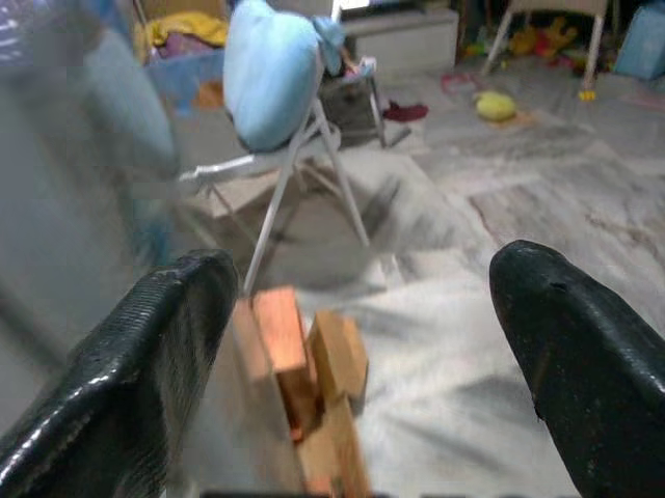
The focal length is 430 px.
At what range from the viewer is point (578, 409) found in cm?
6.7

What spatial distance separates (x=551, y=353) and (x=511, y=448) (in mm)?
855

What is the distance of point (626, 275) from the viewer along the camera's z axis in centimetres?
106.7

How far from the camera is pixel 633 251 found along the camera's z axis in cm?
113.1

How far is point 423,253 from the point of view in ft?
3.934

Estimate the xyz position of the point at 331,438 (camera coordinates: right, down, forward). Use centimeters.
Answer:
(-0.9, 36.7, 81.0)

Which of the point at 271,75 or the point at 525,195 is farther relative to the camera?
the point at 525,195

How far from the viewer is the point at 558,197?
4.393ft

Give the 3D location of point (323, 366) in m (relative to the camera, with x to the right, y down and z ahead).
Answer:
(-0.027, 0.249, 0.884)

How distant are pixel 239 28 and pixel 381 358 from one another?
0.839 meters

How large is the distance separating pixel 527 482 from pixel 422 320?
38.9 centimetres

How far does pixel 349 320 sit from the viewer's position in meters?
1.011

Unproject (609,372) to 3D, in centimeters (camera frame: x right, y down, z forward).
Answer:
(4.0, 1.8, 6.2)

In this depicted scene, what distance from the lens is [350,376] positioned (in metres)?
0.877

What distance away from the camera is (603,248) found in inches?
45.26

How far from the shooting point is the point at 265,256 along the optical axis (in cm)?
125.4

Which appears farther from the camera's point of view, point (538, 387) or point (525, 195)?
point (525, 195)

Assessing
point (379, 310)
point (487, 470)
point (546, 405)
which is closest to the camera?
point (546, 405)

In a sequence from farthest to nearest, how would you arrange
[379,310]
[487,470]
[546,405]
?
[379,310] → [487,470] → [546,405]

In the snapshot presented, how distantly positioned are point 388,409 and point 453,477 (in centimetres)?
17.2

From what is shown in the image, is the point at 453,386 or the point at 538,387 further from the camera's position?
the point at 453,386

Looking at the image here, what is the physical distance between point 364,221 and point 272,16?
2.111ft

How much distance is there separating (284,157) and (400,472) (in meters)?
0.678
